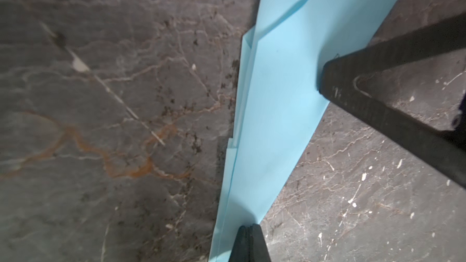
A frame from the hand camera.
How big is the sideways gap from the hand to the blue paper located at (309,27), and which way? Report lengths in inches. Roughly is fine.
right: 1 in
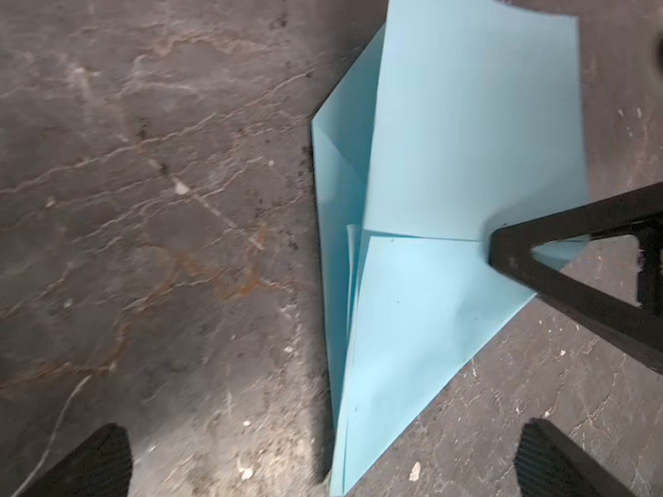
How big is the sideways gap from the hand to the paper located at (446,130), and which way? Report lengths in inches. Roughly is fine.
right: 2 in
